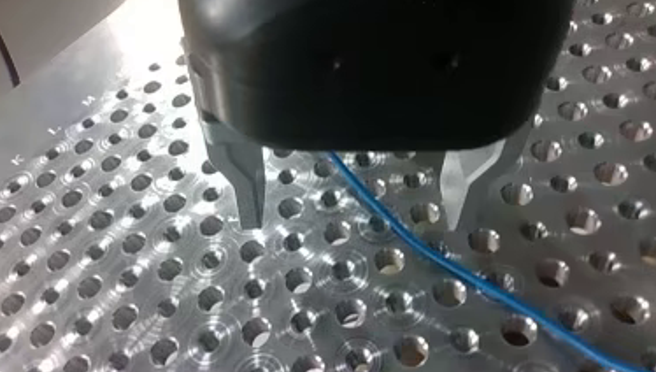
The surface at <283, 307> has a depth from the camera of 159 mm.
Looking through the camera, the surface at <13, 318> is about 176 mm away.
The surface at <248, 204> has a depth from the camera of 155 mm.
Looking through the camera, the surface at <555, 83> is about 190 mm away.
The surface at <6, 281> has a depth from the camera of 187 mm.
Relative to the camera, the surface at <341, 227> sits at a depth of 173 mm.
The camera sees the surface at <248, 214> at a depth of 162 mm.
